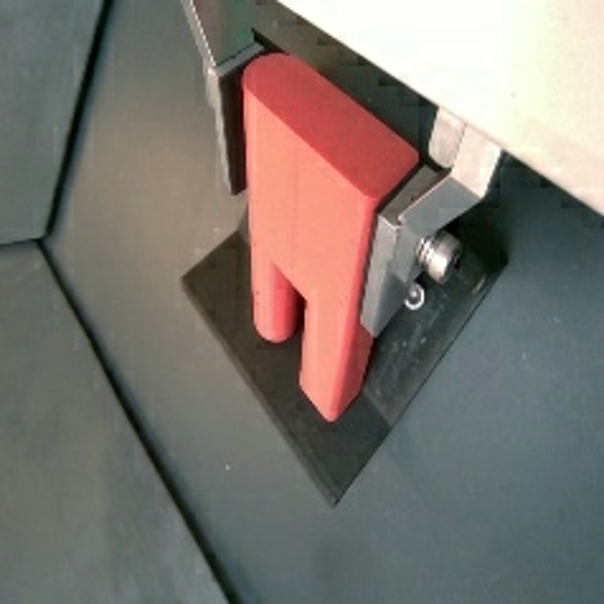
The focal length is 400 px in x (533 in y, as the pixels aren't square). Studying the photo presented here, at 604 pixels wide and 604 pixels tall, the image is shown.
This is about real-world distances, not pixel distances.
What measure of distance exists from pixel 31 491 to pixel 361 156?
11.61 inches

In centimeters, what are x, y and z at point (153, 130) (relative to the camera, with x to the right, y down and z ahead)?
(-10.2, -8.9, 27.0)

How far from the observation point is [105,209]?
0.304 meters

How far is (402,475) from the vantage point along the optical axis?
199 mm

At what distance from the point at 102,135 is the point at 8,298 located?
141 millimetres

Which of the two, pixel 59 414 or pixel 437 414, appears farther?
pixel 59 414

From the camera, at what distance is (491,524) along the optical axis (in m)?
0.180

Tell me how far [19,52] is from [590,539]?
0.404 metres

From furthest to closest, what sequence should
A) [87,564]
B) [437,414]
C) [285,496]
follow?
[87,564]
[285,496]
[437,414]

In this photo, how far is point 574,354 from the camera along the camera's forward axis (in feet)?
0.524

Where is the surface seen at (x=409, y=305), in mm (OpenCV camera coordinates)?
(48, 1, 178)

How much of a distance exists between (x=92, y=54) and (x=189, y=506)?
0.867 feet

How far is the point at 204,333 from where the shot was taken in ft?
0.854

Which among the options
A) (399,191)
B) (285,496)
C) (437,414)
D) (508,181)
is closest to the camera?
(399,191)

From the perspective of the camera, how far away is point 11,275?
339mm

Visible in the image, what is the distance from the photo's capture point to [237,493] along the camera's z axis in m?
0.256

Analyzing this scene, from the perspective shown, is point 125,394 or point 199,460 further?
point 125,394

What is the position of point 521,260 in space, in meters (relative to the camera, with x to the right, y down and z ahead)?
(0.091, -0.013, 0.166)

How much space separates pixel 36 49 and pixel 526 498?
372mm

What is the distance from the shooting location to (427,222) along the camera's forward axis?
106 mm

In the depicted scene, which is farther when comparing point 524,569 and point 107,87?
point 107,87

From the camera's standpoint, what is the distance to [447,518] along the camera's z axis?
7.45 inches

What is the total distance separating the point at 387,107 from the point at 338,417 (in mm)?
114
